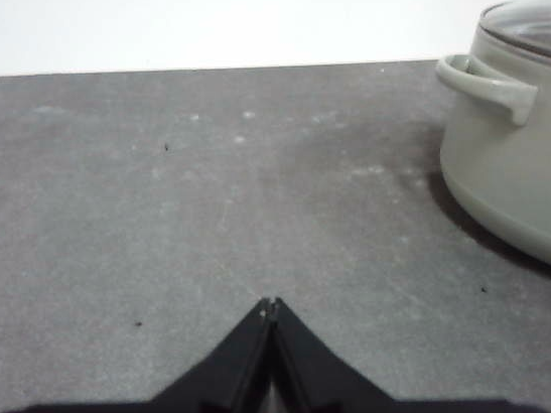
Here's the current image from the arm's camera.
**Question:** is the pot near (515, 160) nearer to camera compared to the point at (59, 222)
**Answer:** Yes

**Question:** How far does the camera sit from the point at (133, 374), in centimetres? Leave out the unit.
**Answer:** 24.2

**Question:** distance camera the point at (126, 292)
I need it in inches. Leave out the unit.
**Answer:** 11.5

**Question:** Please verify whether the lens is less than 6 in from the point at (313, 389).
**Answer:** Yes

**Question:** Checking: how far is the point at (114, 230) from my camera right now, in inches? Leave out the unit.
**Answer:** 13.7

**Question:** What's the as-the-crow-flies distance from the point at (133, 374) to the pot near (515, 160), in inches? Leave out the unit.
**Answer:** 10.2

